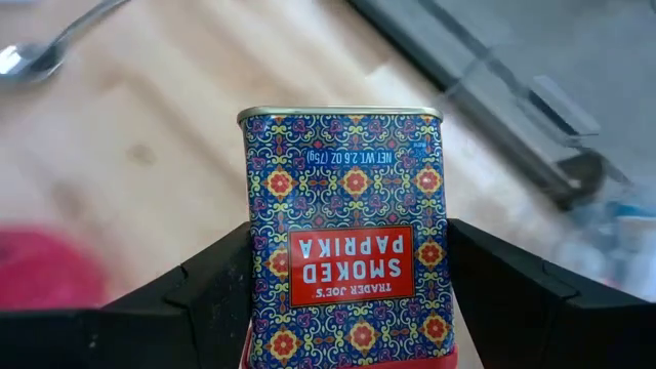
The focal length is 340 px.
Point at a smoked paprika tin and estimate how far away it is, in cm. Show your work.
Position in the image: (354, 300)
Edge pixels: (253, 241), (445, 233)
Apparent size = sqrt((445 - 253)^2 + (241 - 233)^2) = 192 px
Physical size: about 5.6 cm
Distance = focal length * physical size / apparent size = 340 * 5.6 / 192 = 9.9 cm
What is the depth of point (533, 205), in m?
0.364
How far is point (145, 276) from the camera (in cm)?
27.1
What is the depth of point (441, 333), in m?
0.094
